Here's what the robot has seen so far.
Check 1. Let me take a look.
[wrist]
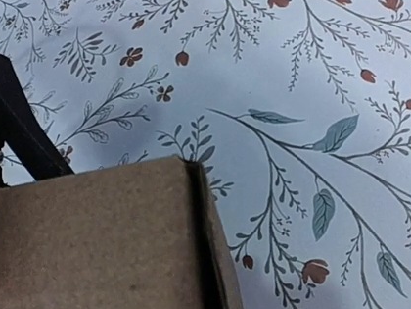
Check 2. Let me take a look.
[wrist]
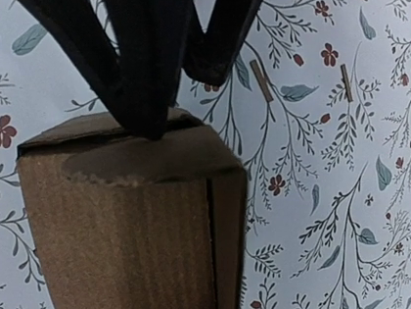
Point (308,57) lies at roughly 225 millimeters from the camera.
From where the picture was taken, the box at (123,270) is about 90 millimeters away.
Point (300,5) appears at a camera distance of 216 millimeters.
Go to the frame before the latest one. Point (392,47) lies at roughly 163 millimeters from the camera.
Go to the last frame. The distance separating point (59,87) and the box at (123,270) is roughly 129 millimeters.
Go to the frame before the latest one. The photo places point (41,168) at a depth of 94 millimeters.
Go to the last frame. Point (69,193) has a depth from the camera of 87 millimeters.
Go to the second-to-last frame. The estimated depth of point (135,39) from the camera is 224 millimeters.
